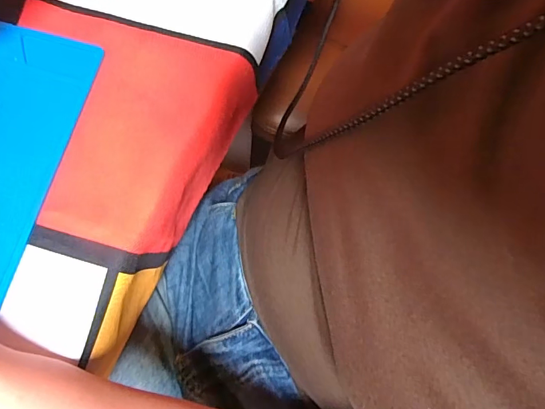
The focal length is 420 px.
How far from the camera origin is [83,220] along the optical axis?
265 mm

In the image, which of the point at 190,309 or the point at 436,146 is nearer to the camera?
the point at 436,146

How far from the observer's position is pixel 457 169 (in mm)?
176

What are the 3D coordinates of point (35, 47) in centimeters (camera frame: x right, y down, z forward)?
(-17.7, -11.7, 28.5)

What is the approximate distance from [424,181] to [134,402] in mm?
195

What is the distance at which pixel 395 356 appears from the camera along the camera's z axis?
189 mm

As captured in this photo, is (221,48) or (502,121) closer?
(502,121)

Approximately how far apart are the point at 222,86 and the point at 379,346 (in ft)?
0.672

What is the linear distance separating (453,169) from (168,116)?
0.192m

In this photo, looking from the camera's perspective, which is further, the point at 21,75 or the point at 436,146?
the point at 21,75

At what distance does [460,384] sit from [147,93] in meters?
0.250

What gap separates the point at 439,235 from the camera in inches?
7.00

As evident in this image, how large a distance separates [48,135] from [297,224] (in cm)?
18.7

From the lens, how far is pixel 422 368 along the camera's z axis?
18.0 cm

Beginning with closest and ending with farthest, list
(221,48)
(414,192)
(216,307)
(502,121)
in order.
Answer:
1. (502,121)
2. (414,192)
3. (221,48)
4. (216,307)

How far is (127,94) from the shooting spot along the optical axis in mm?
291

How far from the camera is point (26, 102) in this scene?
27.6 cm

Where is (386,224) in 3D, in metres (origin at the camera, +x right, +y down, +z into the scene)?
(0.049, 0.009, 0.195)

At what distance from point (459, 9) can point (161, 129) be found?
0.189 metres

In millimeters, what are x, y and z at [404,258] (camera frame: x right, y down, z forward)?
(54, 22, 187)

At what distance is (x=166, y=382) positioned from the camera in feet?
1.351

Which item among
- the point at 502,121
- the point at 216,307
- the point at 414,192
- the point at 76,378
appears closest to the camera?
the point at 502,121

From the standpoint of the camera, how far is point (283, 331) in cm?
30.3
